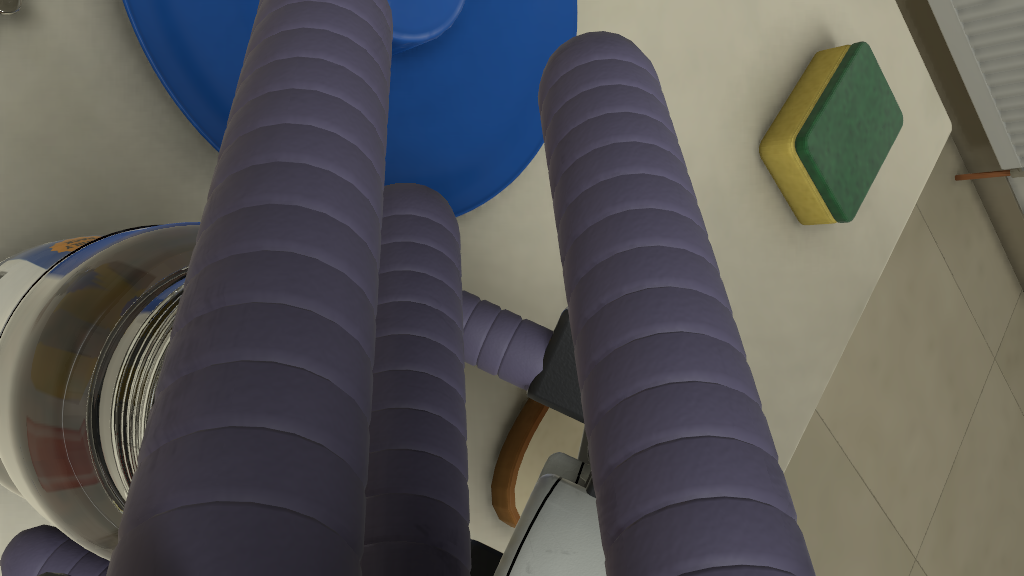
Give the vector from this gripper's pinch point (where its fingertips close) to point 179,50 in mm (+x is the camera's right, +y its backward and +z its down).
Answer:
(-100, -168, -49)

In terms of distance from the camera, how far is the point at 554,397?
0.232 metres

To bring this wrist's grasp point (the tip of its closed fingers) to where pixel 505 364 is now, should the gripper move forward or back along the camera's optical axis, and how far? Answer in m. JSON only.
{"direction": "forward", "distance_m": 0.096}

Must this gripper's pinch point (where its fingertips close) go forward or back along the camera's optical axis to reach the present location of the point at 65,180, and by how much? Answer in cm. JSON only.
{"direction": "forward", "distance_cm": 16.0}

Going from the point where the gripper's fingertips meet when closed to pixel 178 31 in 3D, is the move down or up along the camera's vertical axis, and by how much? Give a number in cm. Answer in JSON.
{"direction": "up", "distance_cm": 5.6}

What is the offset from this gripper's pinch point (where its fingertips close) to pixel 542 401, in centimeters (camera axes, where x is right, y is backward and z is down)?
(1.8, -9.5, 5.8)

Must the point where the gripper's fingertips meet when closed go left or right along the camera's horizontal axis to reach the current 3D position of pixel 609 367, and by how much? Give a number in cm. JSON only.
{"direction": "right", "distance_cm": 1.9}

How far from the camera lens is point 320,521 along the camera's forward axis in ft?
0.205

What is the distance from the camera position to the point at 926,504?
2.149 m

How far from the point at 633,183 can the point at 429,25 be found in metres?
0.264

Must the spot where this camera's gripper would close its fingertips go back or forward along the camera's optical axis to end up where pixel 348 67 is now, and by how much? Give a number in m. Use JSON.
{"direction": "back", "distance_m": 0.038}

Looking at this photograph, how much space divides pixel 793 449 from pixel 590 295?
49.1 centimetres

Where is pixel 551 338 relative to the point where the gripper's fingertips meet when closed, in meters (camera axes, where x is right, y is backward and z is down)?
(0.020, -0.093, 0.042)

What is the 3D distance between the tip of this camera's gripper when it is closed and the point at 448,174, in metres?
0.240

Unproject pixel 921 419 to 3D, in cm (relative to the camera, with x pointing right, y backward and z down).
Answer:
(94.4, -213.6, 30.3)

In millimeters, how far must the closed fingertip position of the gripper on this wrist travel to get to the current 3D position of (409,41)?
216

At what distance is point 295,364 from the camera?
2.73 inches

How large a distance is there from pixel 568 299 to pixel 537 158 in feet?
1.075

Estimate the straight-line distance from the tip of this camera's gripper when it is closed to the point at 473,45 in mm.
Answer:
265

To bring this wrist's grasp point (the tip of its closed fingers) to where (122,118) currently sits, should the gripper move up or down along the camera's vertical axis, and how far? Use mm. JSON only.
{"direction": "up", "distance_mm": 27}
